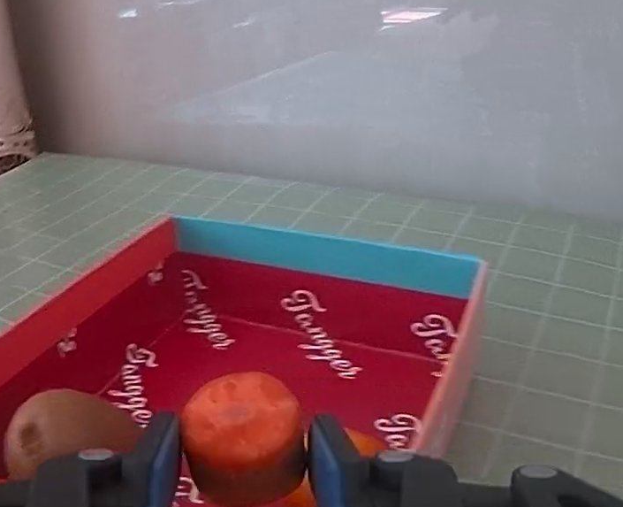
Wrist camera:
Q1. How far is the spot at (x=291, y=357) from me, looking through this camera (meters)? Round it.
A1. around 0.31 m

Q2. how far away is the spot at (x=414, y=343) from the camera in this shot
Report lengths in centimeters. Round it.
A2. around 31 cm

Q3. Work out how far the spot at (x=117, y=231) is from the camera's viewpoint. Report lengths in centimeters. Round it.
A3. around 47 cm

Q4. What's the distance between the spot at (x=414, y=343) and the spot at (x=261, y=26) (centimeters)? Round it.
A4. around 34 cm

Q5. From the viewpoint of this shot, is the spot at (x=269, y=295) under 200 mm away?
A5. nope

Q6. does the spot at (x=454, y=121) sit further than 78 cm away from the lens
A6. nope

